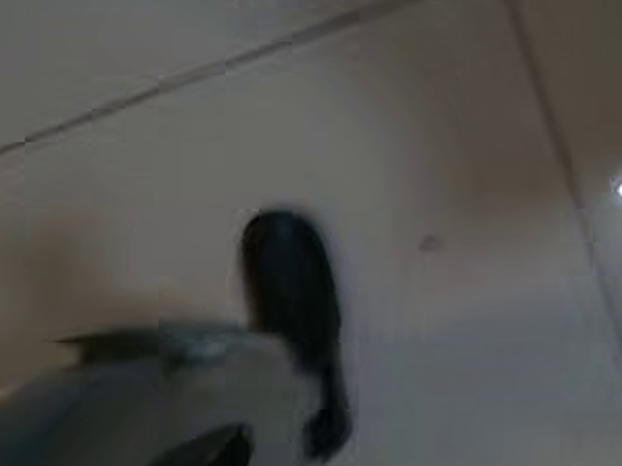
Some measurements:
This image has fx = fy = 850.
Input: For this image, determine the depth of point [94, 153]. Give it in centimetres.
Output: 67.2
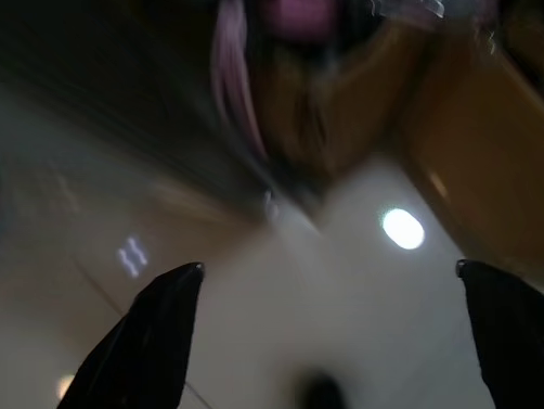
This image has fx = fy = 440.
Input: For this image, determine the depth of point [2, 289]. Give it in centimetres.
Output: 90.1
